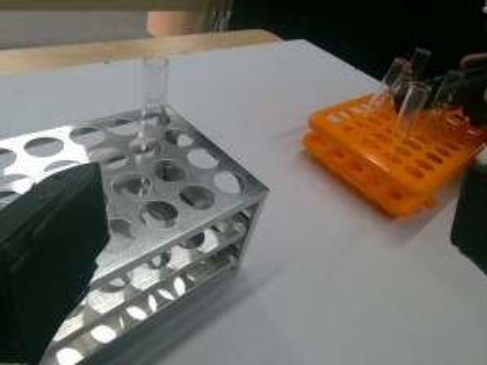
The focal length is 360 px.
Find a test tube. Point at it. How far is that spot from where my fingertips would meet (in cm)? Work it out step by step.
Where the fingertips would meet: at (273, 175), depth ≈ 11.2 cm
Test tube: at (419, 89), depth ≈ 26.9 cm
Forward = object depth - fingertip depth = 26.9 - 11.2 = 15.7 cm
Right of the fingertips ≈ 12.6 cm
Down from the fingertips ≈ -6.3 cm
Distance = sqrt(forward^2 + right^2 + down^2) = sqrt(15.7^2 + 12.6^2 + (-6.3)^2) = 21.1 cm
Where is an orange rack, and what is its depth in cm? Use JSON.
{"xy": [396, 171], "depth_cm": 29.7}
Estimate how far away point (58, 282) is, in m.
0.070
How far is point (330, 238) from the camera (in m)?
0.288
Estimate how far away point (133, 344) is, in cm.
19.1
